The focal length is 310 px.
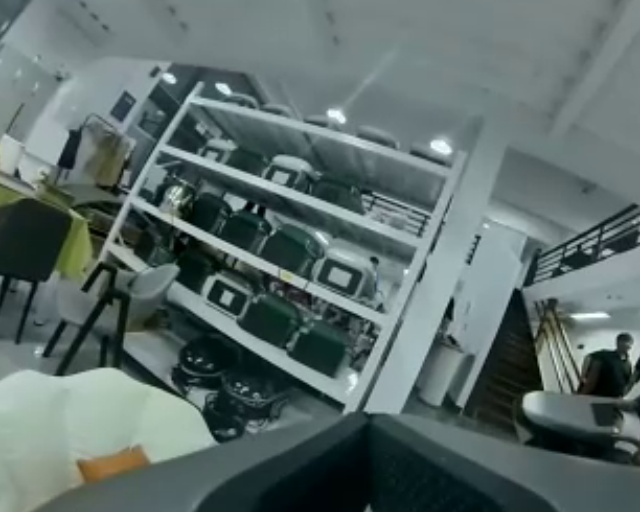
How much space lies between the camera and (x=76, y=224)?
5.773 feet

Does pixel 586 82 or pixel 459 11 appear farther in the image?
pixel 459 11

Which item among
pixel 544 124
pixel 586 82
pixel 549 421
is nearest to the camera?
pixel 549 421

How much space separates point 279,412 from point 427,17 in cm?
269.7

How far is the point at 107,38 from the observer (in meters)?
3.70

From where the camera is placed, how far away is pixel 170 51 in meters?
3.30

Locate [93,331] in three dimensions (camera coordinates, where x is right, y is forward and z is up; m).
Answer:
(-1.007, 1.251, -0.323)

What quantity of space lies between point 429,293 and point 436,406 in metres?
2.12

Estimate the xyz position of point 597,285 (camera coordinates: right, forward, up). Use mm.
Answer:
(3993, 3556, -421)

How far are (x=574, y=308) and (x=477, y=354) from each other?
119.57 inches

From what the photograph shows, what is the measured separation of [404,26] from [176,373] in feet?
8.78

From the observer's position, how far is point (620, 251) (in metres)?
3.40

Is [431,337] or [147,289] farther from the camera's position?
[431,337]

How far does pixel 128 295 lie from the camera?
4.296 ft

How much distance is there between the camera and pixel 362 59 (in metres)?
2.42

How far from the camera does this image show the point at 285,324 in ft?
5.50

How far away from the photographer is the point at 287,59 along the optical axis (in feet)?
8.76

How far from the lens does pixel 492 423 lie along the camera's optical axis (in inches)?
125.99

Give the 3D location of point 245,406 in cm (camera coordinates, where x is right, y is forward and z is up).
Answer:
(-40.8, 158.4, -79.4)

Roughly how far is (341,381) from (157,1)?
3.88 m

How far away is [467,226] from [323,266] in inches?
39.11

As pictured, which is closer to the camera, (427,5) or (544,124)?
(427,5)

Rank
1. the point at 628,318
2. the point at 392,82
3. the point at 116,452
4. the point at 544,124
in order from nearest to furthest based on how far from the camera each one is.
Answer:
1. the point at 116,452
2. the point at 544,124
3. the point at 392,82
4. the point at 628,318
